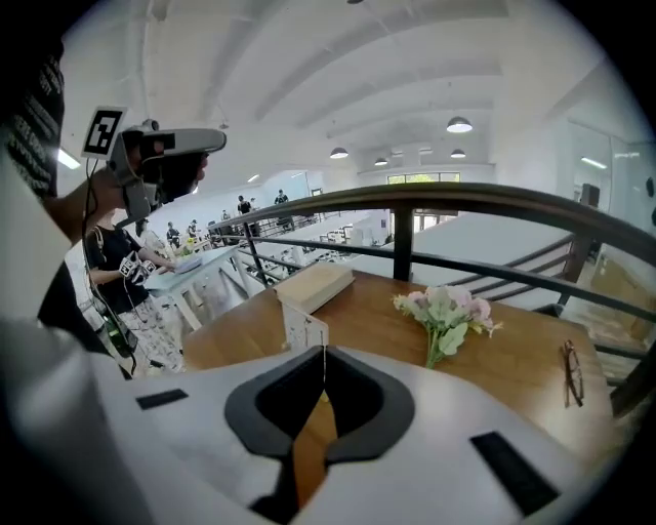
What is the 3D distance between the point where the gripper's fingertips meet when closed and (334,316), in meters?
0.278

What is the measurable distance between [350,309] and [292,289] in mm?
170

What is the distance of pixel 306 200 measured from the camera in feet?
2.221

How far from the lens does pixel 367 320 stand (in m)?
0.344

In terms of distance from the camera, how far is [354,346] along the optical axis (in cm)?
28.7

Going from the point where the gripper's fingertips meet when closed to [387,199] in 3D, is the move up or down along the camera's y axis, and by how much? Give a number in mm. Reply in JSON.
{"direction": "up", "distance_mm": 267}

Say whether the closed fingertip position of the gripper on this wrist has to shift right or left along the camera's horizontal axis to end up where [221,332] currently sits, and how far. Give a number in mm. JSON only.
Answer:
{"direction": "left", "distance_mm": 293}

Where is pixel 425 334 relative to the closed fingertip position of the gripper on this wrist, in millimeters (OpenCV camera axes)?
(207, 81, 163)

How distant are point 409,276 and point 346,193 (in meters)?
0.373

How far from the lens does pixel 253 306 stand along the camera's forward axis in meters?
0.478

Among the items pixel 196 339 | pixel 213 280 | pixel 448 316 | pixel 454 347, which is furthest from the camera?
pixel 213 280

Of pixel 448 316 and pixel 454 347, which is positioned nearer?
pixel 454 347

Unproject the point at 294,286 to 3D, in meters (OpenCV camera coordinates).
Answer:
(-0.096, 0.053, 0.451)

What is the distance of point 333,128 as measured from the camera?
4070 millimetres

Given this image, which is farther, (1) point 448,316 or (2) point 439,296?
(2) point 439,296

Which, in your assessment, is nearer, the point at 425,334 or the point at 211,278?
the point at 425,334

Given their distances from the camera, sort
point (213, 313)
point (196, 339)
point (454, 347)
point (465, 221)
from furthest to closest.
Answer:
point (213, 313) > point (465, 221) > point (196, 339) > point (454, 347)

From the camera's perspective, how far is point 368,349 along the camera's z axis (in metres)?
0.274

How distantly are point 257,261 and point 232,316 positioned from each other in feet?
3.935

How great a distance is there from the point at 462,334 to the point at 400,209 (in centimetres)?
37.4

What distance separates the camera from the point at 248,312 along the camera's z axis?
0.453 metres

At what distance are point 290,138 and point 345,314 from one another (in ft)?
18.944

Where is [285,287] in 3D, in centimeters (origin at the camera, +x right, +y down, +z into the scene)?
(-12.5, 5.7, 45.5)

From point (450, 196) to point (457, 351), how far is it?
1.188 feet

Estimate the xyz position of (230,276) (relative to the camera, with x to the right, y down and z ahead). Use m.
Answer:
(-1.751, 0.138, 2.542)

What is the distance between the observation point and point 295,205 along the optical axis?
738mm

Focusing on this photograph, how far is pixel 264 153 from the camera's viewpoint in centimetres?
396.2
